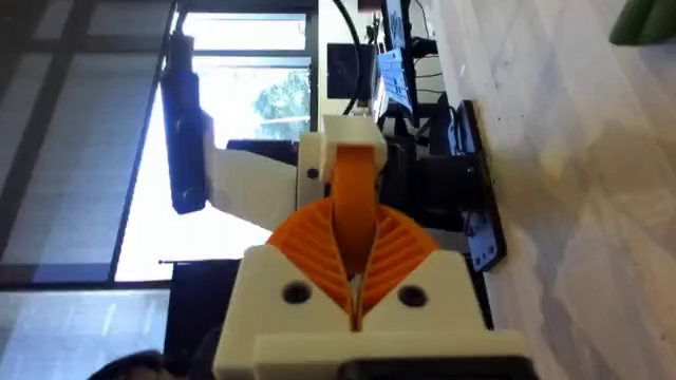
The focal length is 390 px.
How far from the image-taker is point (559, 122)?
0.28m

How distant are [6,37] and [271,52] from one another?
107.5cm

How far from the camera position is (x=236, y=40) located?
161.3 cm

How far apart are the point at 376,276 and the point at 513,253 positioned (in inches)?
10.19

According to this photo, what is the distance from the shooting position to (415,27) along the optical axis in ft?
2.39

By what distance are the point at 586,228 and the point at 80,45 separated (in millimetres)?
1905

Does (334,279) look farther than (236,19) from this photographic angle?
No

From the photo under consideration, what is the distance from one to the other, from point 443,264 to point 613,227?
0.16m

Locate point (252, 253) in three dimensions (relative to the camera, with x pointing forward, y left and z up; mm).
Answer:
(146, 34, -26)

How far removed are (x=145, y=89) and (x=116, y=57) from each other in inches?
7.67

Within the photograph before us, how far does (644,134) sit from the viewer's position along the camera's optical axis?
0.21 metres

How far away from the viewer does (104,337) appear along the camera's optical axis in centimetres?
128.7

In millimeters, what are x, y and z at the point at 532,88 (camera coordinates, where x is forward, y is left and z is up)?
(318, -157, 80)

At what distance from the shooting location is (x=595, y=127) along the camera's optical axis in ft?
0.82

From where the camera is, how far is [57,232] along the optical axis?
1365 millimetres

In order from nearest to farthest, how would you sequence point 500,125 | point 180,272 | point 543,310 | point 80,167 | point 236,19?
point 543,310, point 500,125, point 180,272, point 80,167, point 236,19

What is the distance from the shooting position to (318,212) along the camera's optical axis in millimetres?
169

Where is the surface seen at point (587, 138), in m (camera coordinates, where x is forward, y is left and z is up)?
(0.256, -0.163, 0.030)

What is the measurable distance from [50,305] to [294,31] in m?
1.35

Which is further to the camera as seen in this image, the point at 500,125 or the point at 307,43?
the point at 307,43

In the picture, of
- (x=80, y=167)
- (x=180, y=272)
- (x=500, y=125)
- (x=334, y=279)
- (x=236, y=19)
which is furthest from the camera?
(x=236, y=19)

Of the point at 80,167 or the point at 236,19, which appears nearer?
the point at 80,167

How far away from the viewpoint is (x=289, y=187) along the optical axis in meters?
0.30
